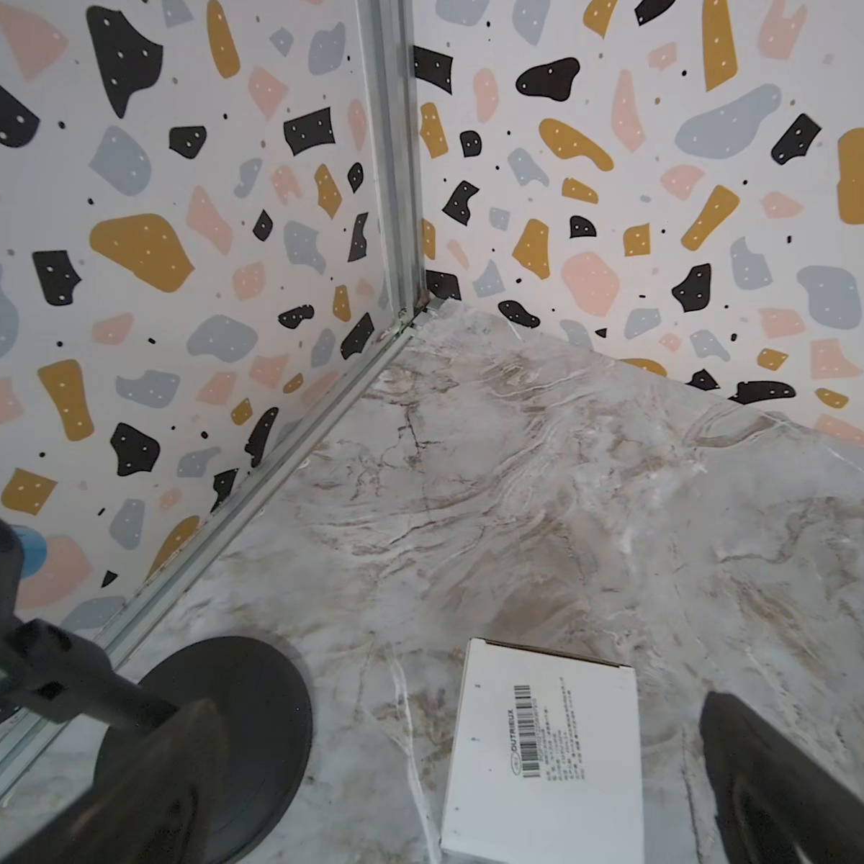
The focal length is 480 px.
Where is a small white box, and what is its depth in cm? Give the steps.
Pixel: (541, 802)
Opposite edges: (453, 746), (641, 773)
Size in the image = sqrt((641 - 453)^2 + (773 - 746)^2) = 190 px
Actual size: about 9.1 cm
Distance = focal length * actual size / size in the image = 480 * 9.1 / 190 = 23.0 cm
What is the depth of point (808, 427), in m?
0.43
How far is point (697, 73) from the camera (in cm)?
33.1
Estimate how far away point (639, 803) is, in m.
0.23
